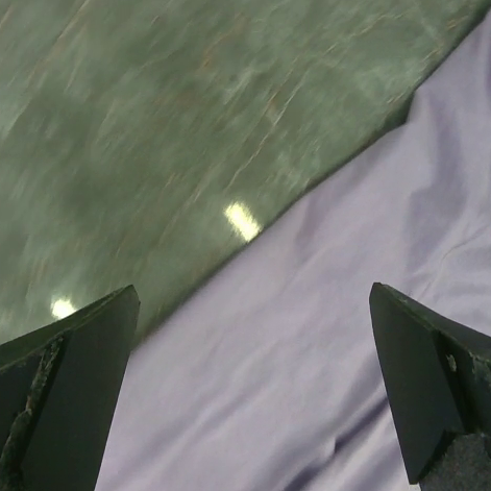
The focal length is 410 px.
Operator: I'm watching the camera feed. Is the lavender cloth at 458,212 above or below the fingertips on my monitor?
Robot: The lavender cloth at 458,212 appears above the fingertips in the shot.
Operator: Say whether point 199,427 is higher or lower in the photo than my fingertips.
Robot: In the photo, point 199,427 appears lower than the fingertips.
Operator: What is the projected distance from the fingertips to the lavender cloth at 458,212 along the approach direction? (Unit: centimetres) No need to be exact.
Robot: 11 cm from the fingertips.
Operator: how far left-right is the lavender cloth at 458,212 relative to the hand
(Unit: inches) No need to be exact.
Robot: About 5 in to the right, I think.
